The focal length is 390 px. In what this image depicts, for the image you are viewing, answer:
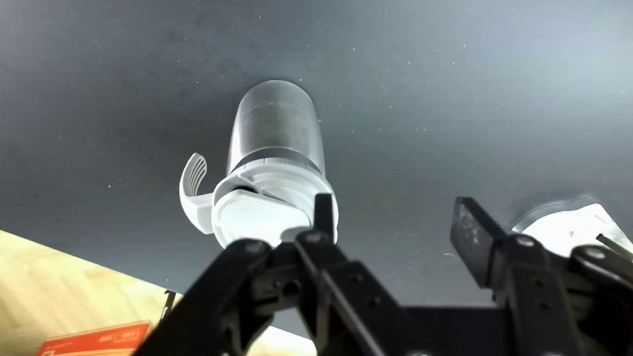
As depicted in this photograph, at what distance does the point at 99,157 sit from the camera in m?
0.49

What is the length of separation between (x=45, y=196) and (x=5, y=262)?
118.5 centimetres

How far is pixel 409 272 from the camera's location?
0.62 meters

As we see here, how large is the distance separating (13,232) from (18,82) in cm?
20.8

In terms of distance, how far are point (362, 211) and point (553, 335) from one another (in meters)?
0.48

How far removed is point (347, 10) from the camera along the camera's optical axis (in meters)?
0.44

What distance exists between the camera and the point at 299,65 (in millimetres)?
458

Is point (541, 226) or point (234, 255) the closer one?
point (234, 255)

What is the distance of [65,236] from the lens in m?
0.53

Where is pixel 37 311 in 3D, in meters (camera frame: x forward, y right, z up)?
(1.496, -1.056, -0.507)

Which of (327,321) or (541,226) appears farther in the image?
(541,226)

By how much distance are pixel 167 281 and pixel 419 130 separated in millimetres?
426

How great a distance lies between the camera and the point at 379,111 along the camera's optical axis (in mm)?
493

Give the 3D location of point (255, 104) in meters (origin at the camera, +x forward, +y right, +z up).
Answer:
(0.401, -0.063, 0.076)

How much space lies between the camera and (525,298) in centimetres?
9.0

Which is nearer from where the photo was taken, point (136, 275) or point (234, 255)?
point (234, 255)

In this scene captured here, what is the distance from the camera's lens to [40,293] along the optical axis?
4.796 ft

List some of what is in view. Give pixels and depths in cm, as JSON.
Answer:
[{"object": "lid", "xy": [277, 199], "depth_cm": 26.9}]
